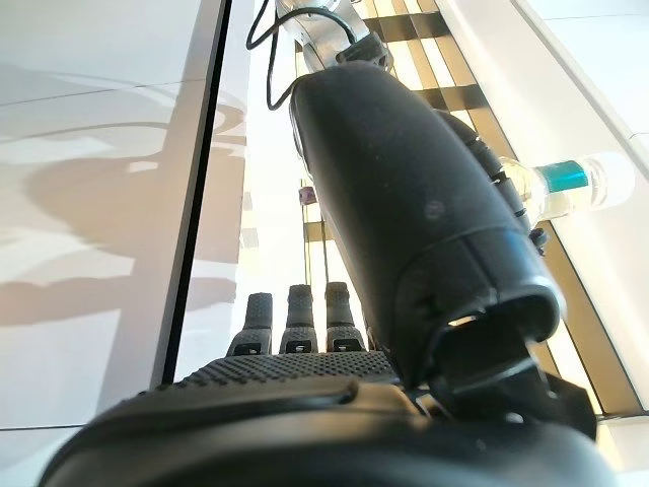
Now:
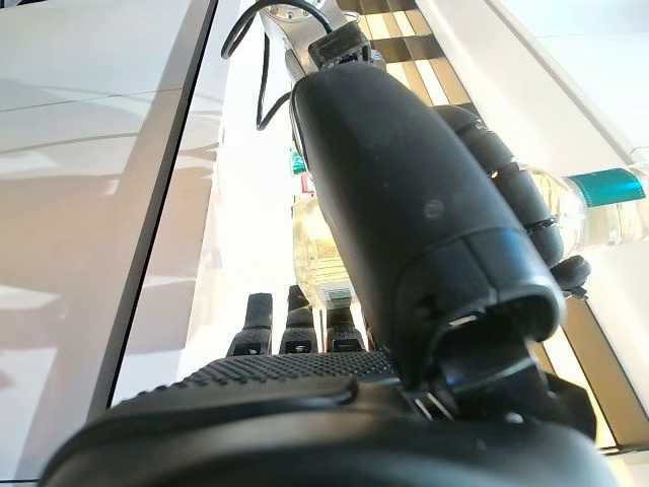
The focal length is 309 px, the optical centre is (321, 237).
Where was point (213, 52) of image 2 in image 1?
[233, 45]
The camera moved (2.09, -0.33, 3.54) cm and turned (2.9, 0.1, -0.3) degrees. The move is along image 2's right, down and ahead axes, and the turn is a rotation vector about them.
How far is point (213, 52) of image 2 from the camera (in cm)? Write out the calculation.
Same point in image 1: (233, 45)
Lens distortion: small
With the camera's turn undone = (233, 45) rotated by (-2.9, -0.1, 0.3) degrees = (236, 66)
Disparity in x = 236 − 213 = 23 px
Pixels from centre = 236 − 321 = -85 px
Depth = (focal length × move right − pixels from centre × move ahead) / disparity = (309 × 2.09 − (-85) × 3.54) / 23 = (645.81 − (-300.9)) / 23 = 946.71 / 23 = 41.2 cm
